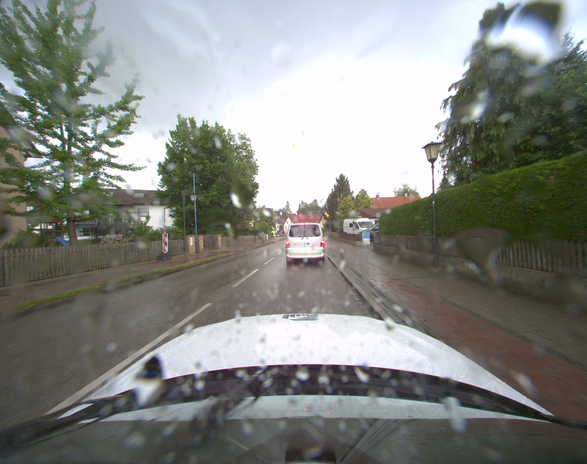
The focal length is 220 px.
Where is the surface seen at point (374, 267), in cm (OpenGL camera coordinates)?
(286, -134, -824)

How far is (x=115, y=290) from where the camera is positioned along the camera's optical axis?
6.08 m

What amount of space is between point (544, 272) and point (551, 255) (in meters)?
0.34

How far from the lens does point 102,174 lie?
28.8 ft

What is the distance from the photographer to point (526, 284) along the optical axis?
4.40m

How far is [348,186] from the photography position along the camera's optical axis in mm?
35493

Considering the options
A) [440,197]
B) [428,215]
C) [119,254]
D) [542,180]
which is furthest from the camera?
[119,254]

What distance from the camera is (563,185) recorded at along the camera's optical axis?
3711 millimetres

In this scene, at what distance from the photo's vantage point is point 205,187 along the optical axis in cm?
2255

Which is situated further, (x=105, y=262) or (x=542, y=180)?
(x=105, y=262)

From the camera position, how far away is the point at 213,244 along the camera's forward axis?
2032 cm

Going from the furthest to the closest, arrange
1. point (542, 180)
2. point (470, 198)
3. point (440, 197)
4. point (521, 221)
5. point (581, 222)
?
point (440, 197), point (470, 198), point (521, 221), point (542, 180), point (581, 222)

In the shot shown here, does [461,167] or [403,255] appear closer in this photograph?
[461,167]

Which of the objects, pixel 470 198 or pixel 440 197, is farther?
pixel 440 197

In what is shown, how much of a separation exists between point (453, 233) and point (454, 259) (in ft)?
2.53

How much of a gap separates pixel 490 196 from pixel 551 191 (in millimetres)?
1311

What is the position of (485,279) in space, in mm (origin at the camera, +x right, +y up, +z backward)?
(4668, -1194, -5444)

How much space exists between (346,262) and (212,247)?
1425 centimetres

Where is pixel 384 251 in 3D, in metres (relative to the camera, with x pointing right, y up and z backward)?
(4.97, -1.17, -12.52)

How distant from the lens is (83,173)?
26.4 feet

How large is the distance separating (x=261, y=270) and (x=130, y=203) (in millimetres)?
33647

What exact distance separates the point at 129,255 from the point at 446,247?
13.0m

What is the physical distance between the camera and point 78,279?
23.7 ft
